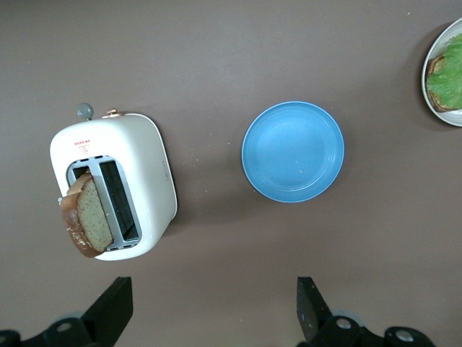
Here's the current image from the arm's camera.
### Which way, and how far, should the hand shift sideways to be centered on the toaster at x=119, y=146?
It's 15.4 centimetres to the left.

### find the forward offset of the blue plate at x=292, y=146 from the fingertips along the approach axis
39.7 centimetres more.

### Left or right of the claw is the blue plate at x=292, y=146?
Right, judging by the image.

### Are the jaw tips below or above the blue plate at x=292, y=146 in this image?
The jaw tips appear below the blue plate at x=292, y=146 in the image.

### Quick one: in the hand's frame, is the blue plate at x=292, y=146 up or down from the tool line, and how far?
The gripper should go 8.7 centimetres up.

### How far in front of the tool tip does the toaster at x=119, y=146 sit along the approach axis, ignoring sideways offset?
Approx. 24.5 centimetres.

